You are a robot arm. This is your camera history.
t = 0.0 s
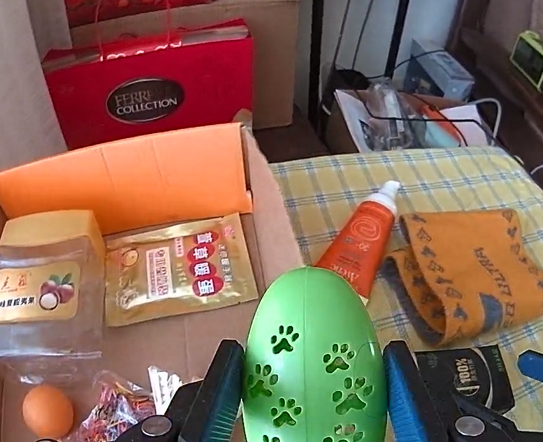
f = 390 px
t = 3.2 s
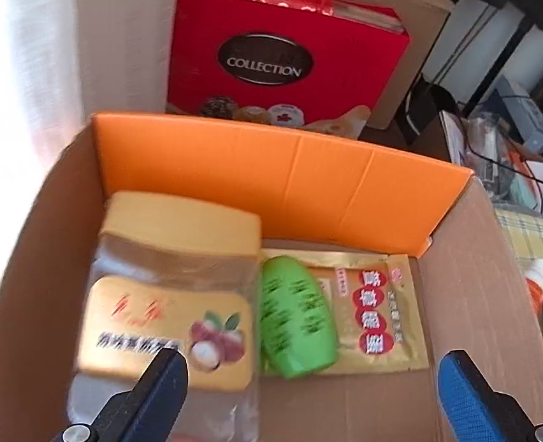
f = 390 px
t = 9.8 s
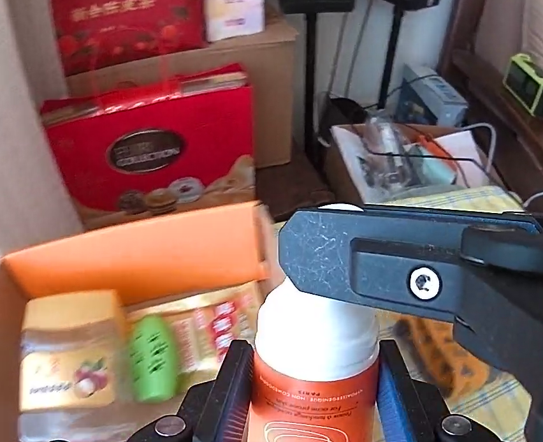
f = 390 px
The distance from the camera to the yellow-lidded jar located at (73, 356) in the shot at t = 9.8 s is 0.246 m.
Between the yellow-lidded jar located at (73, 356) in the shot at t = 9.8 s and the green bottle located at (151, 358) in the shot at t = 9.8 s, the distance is 0.061 m.
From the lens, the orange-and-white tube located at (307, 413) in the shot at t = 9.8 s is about 0.093 m away.
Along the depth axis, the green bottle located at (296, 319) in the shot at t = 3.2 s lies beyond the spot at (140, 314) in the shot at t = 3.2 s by 0.044 m.
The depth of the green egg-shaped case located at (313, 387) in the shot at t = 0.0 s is 0.098 m.
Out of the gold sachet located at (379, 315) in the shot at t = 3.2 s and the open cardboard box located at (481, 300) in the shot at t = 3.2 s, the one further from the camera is the gold sachet.
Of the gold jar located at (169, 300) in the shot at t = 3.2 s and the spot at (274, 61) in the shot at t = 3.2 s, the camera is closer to the gold jar located at (169, 300) in the shot at t = 3.2 s.
